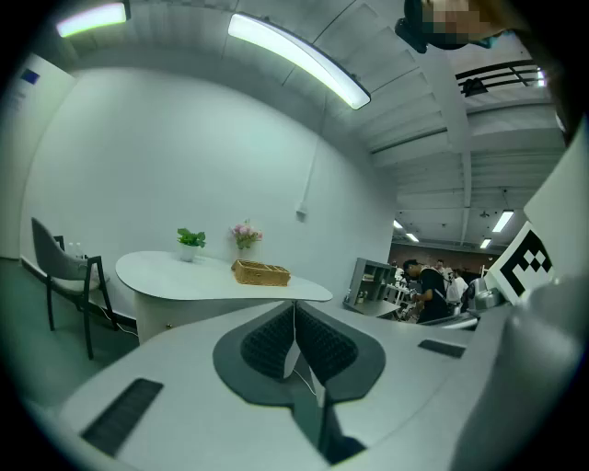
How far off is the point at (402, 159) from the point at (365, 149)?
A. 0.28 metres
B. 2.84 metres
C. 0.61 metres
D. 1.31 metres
C
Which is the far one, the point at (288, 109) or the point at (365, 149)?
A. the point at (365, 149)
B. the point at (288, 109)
A
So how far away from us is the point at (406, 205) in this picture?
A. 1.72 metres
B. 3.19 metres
B
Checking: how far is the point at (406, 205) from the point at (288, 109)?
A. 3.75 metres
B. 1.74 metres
A
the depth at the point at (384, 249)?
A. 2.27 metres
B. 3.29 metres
A
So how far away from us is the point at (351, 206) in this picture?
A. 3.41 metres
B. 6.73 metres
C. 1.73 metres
C
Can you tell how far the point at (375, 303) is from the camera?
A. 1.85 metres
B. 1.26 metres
A
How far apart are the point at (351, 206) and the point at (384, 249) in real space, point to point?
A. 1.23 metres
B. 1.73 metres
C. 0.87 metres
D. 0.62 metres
A
